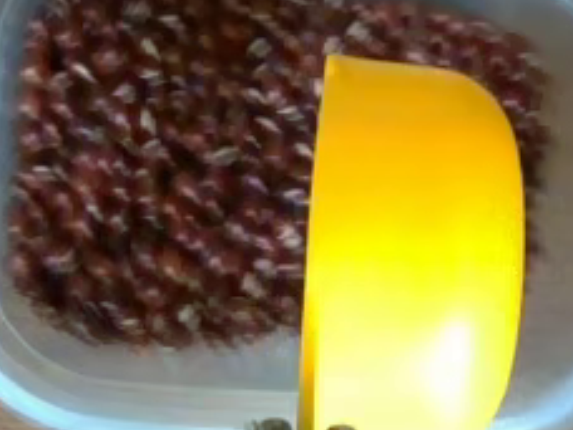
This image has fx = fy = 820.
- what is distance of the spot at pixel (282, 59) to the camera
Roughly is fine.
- Approximately 20 centimeters.
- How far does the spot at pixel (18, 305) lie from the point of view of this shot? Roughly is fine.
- Approximately 18 centimeters.
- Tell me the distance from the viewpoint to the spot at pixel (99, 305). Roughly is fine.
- Approximately 19 centimeters.
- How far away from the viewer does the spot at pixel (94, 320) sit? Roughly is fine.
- Approximately 19 centimeters.
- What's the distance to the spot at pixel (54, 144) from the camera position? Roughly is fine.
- Approximately 18 centimeters.
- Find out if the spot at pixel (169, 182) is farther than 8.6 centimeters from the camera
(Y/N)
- Y.
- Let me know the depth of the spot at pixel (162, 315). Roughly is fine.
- Approximately 20 centimeters.
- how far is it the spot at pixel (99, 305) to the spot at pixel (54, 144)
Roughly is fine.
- Approximately 4 centimeters.
